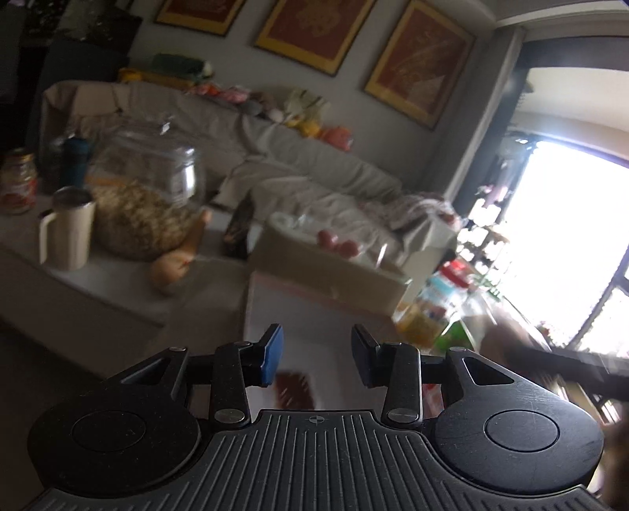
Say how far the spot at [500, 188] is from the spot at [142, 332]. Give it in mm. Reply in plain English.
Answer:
From the spot at [500, 188] to the spot at [142, 332] it is 3382 millimetres.
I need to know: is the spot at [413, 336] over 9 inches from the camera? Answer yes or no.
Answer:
yes
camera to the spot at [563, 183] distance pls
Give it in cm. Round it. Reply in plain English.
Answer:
Relative to the camera, the spot at [563, 183] sits at a depth of 224 centimetres.
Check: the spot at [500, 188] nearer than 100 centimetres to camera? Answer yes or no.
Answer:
no
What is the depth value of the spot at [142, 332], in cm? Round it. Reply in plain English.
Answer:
Measured from the camera, the spot at [142, 332] is 41 centimetres away.
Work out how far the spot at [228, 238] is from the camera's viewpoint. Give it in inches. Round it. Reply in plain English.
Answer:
The spot at [228, 238] has a depth from the camera of 29 inches.
